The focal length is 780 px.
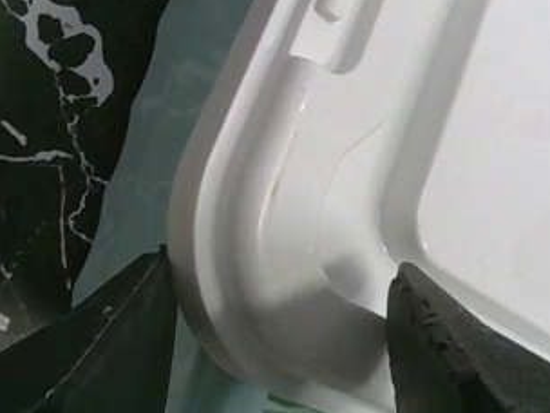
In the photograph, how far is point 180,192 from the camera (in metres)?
0.131

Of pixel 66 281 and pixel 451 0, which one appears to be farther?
pixel 66 281

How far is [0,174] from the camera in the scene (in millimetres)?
265

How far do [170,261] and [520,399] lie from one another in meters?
0.068

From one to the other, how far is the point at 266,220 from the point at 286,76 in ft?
0.079

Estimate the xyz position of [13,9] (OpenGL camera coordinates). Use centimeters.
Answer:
(-8.8, 6.6, -26.2)

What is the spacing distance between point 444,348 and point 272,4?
0.066m

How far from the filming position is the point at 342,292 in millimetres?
142

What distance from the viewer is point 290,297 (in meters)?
0.134

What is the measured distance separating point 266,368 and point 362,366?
2.0 centimetres

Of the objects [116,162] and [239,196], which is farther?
[116,162]

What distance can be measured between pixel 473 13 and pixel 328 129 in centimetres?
4.4

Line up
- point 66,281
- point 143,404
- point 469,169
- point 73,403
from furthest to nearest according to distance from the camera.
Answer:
point 66,281 > point 469,169 > point 143,404 > point 73,403

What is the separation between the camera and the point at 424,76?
0.492 ft

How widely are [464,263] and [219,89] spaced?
65 mm

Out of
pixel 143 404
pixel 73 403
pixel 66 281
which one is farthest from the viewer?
pixel 66 281

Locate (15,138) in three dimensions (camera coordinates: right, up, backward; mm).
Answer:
(-88, 23, -266)

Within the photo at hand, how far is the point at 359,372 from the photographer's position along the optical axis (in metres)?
0.145

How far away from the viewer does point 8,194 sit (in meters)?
0.266

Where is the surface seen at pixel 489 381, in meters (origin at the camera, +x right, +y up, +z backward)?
(0.023, -0.019, -0.084)

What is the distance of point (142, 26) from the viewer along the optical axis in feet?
0.946

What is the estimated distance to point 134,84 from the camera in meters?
0.288

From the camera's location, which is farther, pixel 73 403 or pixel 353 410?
pixel 353 410
